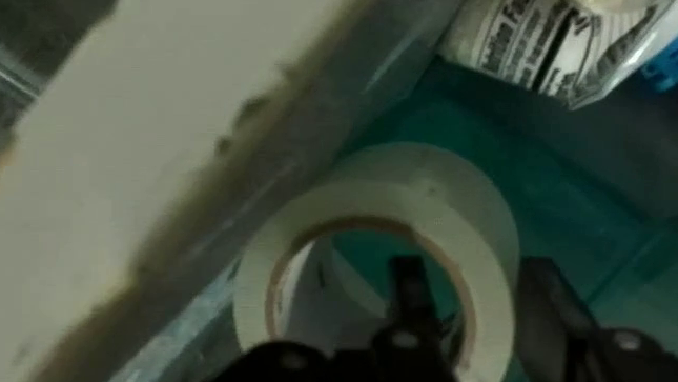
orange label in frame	false
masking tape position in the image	<378, 205>
